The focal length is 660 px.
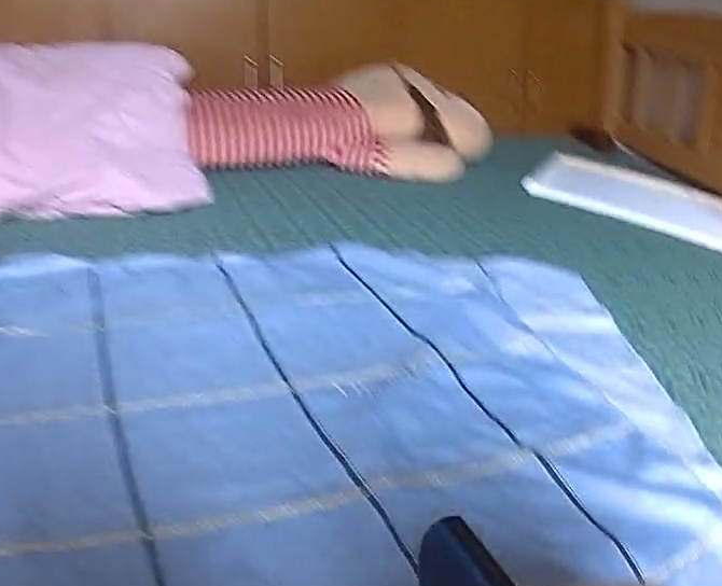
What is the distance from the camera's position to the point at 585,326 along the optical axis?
782mm

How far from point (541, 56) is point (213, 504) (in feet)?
5.721

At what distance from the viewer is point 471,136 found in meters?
1.432

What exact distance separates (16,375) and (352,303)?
388 millimetres

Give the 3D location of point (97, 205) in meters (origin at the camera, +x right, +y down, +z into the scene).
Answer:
(-0.410, -0.144, 0.982)

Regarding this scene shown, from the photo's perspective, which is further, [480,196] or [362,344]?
[480,196]

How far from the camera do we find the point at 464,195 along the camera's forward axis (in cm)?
125.8

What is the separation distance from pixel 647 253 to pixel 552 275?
308mm

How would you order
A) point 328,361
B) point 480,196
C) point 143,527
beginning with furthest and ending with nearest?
point 480,196, point 328,361, point 143,527

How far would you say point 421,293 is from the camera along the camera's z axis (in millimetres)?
818

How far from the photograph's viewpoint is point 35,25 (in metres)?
1.348

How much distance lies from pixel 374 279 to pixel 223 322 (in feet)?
0.741

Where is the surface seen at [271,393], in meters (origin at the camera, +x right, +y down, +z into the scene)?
(-0.081, 0.091, 0.595)

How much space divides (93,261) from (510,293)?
54.4 cm

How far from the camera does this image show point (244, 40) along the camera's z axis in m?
1.543

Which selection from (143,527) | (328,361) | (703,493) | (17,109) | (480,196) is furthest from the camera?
(480,196)

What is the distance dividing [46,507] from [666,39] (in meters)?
1.859

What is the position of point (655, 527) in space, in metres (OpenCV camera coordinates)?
(0.256, 0.178, 0.484)

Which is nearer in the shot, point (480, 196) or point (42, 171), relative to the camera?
point (42, 171)

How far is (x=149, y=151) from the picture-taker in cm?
107.3

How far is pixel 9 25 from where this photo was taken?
1323 mm

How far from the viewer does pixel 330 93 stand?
1403 millimetres

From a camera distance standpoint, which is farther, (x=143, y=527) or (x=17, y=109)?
(x=17, y=109)
